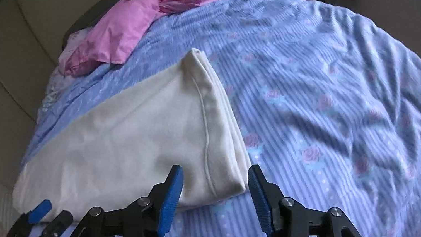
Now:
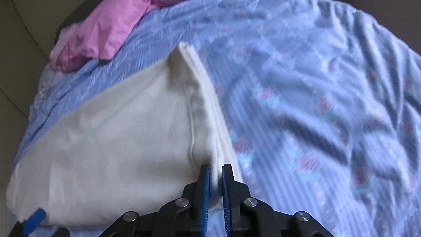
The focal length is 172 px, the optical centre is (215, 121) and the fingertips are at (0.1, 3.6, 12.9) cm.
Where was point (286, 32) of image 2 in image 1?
[290, 37]
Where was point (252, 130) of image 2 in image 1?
[261, 126]
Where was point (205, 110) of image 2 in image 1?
[218, 110]
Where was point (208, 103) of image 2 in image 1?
[220, 103]
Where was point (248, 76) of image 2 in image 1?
[256, 78]
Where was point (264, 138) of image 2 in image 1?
[272, 133]
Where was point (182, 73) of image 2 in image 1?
[195, 76]
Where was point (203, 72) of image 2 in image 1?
[214, 75]
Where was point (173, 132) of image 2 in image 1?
[188, 130]
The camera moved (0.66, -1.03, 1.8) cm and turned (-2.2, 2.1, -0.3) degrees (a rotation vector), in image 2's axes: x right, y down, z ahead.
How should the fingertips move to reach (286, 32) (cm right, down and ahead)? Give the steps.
Same point in image 1: (290, 37)
Lens distortion: too large to triangulate
Depth by eye ≈ 23.2 cm
Right of the camera ≈ 11.3 cm
Down from the camera ≈ -14.2 cm
Offset = (right, down, depth) - fingertips = (11.3, -14.2, 23.2) - (0.1, 3.6, 12.9) = (11.2, -17.8, 10.3) cm
Between the fingers? no
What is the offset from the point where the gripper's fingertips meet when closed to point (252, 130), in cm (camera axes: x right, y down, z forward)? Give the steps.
Same point in image 1: (261, 126)
Lens distortion: small
With the camera's turn undone = (261, 126) rotated by (2.2, -2.1, 0.3) degrees = (254, 120)
Parallax in y = 120 - 130 = -10 px
Pixels from centre = 120 - 121 = -1 px
Depth = (focal length * move down - pixels from centre * move ahead) / parallax = (172 * (-1.03) - (-1) * 1.8) / (-10) = (-177.16 - (-1.8)) / (-10) = -175.36 / (-10) = 17.5 cm
Right of the camera = (x - centre x) * depth / focal length = (252 - 215) * 17.5 / 172 = 3.8 cm
Down from the camera = (y - centre y) * depth / focal length = (130 - 121) * 17.5 / 172 = 0.9 cm
Offset = (right, down, depth) - fingertips = (3.8, 0.9, 17.5) - (0.1, 3.6, 12.9) = (3.7, -2.7, 4.6) cm
Between the fingers? no
